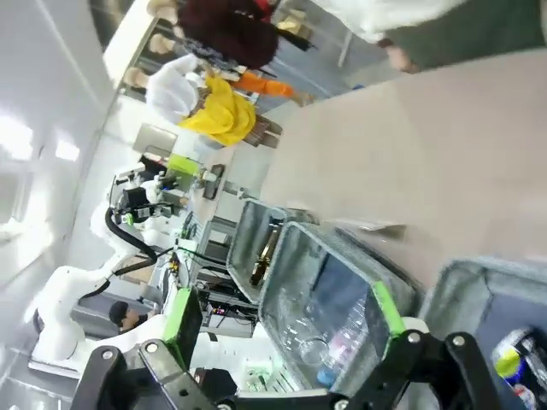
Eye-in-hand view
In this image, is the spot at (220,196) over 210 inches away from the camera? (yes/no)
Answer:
No
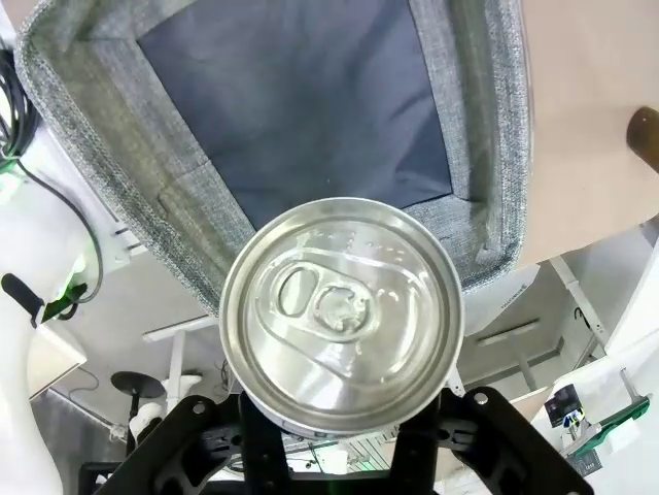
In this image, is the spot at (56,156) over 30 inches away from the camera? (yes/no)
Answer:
No
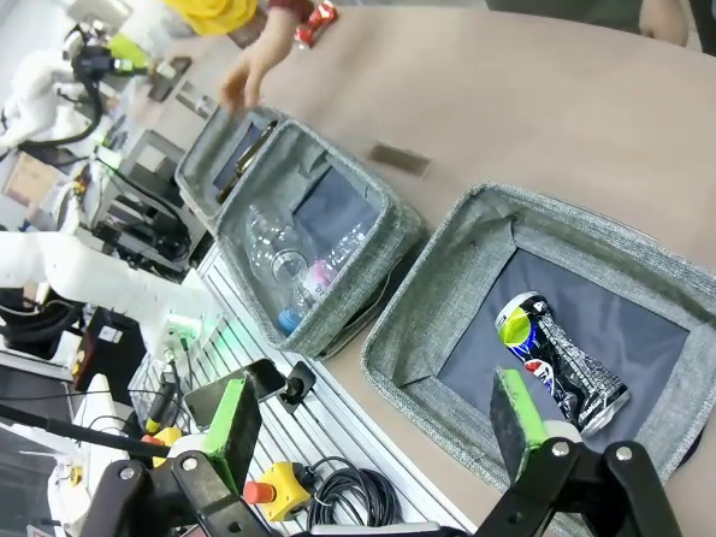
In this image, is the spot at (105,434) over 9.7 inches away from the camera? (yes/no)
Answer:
Yes
